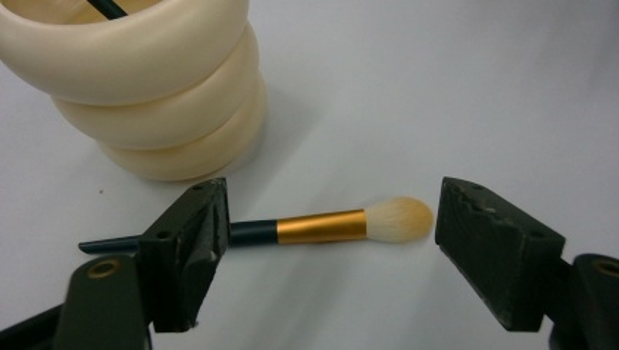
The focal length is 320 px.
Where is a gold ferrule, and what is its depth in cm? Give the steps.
Location: (333, 226)
Endpoints: (277, 230), (366, 224)
Size in pixels = sqrt((366 - 277)^2 + (230 - 224)^2) = 89 px
True size: about 4.5 cm
Distance from the camera = focal length * true size / size in pixels = 320 * 4.5 / 89 = 16.2 cm
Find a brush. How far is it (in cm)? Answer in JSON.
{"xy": [394, 222], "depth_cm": 15.4}
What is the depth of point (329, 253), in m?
0.162
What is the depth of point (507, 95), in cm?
21.2
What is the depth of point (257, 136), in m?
0.198
